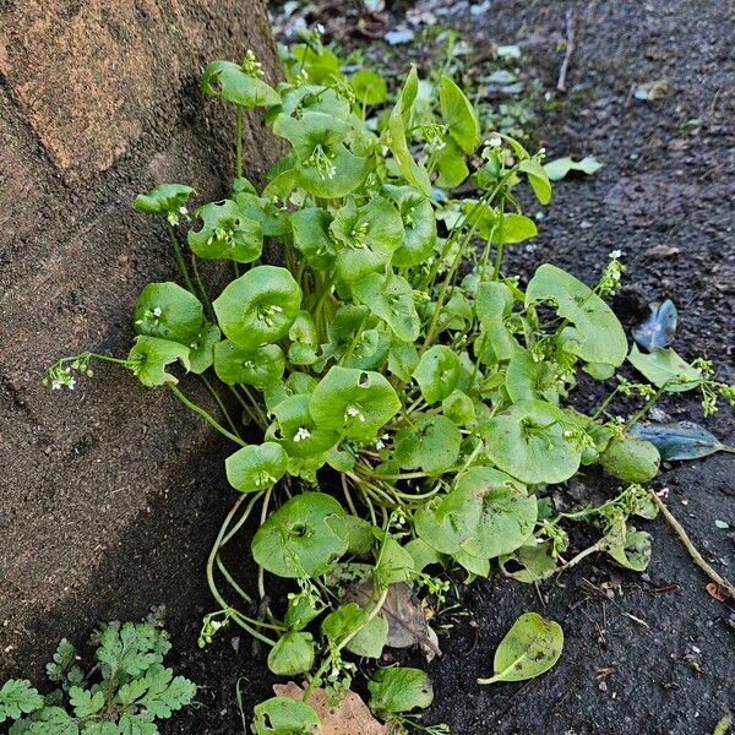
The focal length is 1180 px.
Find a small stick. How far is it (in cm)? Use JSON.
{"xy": [569, 50], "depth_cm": 82.9}
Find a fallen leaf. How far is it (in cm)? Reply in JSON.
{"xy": [336, 713], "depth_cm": 47.9}
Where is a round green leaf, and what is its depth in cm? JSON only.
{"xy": [299, 537], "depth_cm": 47.0}
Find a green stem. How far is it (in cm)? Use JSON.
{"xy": [205, 415], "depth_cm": 47.3}
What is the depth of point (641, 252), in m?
0.647
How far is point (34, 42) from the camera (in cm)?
41.4
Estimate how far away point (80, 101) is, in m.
0.432
